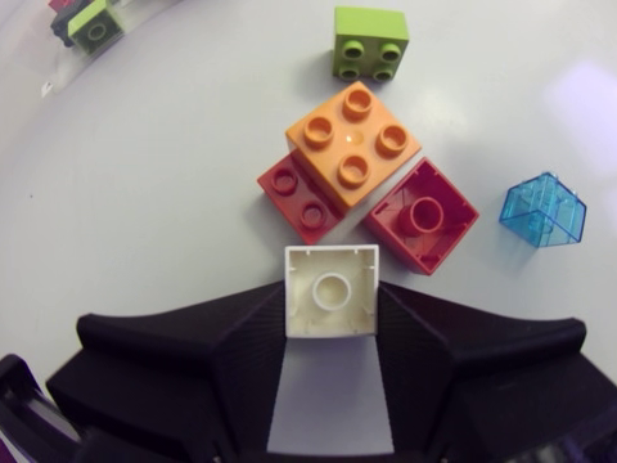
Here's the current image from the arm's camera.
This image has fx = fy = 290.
<question>Distance of the green brick at <369, 43> from camera < 5 cm?
[A] Yes [B] No</question>
<answer>[B] No</answer>
<question>Distance of the orange brick at <355, 139> from camera < 3.6 cm?
[A] Yes [B] No</question>
<answer>[B] No</answer>
<question>Distance of the white brick at <332, 292> from camera < 7 cm?
[A] No [B] Yes</question>
<answer>[A] No</answer>
<question>Distance of the red brick at <295, 198> from camera < 7 cm?
[A] Yes [B] No</question>
<answer>[B] No</answer>
<question>Distance of the spot at <323, 40> from camera < 9.2 cm?
[A] Yes [B] No</question>
<answer>[B] No</answer>
<question>Distance of the spot at <390, 181> from camera < 28 cm?
[A] Yes [B] No</question>
<answer>[A] Yes</answer>
<question>camera to the spot at <356, 217> distance pls
[A] 8.0 cm [B] 12.1 cm</question>
<answer>[B] 12.1 cm</answer>
